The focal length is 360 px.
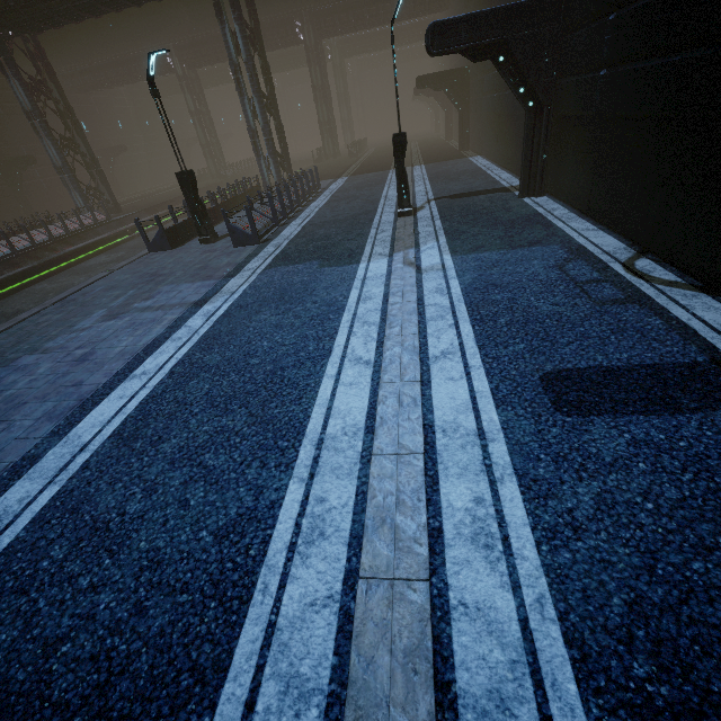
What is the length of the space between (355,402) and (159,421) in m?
2.74

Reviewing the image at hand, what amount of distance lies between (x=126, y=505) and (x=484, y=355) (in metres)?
4.71

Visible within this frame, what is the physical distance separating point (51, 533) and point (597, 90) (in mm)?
12466

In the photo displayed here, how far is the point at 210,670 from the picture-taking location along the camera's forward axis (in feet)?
8.21

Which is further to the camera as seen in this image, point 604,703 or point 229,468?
point 229,468

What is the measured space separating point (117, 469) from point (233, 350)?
2594mm

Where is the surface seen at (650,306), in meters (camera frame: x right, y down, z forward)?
(4.39, -0.81, 5.46)

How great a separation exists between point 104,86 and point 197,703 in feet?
177

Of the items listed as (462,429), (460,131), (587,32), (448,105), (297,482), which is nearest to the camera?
(297,482)

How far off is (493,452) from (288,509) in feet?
6.96

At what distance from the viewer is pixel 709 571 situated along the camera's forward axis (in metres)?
2.54

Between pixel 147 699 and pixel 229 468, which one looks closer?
pixel 147 699

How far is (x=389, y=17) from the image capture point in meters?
32.4

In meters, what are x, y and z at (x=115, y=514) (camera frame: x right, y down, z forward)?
(-2.56, 1.60, 3.76)

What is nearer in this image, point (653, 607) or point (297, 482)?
point (653, 607)

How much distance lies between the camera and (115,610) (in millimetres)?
2947

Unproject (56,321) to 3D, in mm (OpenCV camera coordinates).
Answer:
(-7645, -979, 9078)

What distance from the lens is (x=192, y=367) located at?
607 centimetres

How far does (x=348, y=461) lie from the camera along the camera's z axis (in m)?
3.89

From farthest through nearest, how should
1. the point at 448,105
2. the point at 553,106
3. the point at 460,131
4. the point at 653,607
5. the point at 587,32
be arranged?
the point at 448,105, the point at 460,131, the point at 553,106, the point at 587,32, the point at 653,607

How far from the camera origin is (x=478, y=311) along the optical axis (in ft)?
20.2

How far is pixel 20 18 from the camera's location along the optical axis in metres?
19.3

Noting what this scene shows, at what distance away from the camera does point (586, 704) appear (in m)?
2.09
